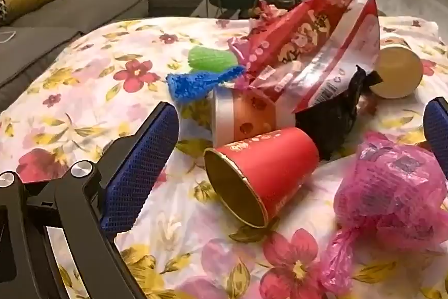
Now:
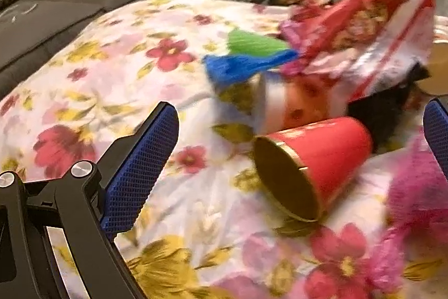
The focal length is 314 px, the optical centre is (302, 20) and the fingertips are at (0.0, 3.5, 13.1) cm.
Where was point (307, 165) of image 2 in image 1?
[247, 176]
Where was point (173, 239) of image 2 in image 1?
[140, 247]
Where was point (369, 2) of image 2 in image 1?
[312, 14]
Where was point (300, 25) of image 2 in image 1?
[247, 42]
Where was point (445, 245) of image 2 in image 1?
[398, 249]
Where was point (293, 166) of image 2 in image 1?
[237, 177]
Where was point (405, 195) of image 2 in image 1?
[347, 201]
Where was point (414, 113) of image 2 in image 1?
[370, 118]
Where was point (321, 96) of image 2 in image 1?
[269, 109]
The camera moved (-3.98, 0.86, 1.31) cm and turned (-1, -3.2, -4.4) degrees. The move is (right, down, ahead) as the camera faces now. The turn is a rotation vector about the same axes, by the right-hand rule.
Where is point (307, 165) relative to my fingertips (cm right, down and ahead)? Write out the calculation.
Match in image 1: (247, 176)
Lens distortion: too large to triangulate
Depth ≈ 20.0 cm
Right of the camera ≈ 0.4 cm
Down from the camera ≈ 10.1 cm
From the fingertips = (right, down, depth) - fingertips = (0.4, 10.1, 20.0) - (0.0, 3.5, 13.1) = (0.4, 6.6, 6.9) cm
Is that point where the fingertips would close? no
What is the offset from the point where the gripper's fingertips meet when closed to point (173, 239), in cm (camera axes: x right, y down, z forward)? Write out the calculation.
Match in image 1: (140, 247)
Lens distortion: too large to triangulate
Depth ≈ 18.0 cm
Right of the camera ≈ -9.8 cm
Down from the camera ≈ 16.7 cm
From the fingertips = (right, down, depth) - fingertips = (-9.8, 16.7, 18.0) - (0.0, 3.5, 13.1) = (-9.8, 13.2, 4.9) cm
Is that point where the fingertips would close? no
